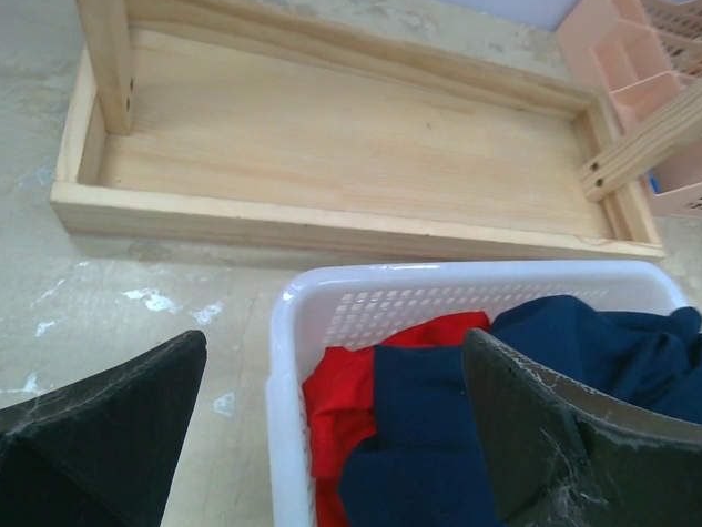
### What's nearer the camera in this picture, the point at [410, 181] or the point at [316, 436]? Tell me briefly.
the point at [316, 436]

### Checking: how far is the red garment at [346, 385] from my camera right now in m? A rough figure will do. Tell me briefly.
About 0.28 metres from the camera.

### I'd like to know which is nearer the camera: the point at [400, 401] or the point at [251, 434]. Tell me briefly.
The point at [400, 401], I think.

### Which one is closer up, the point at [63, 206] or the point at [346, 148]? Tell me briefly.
Closer: the point at [63, 206]

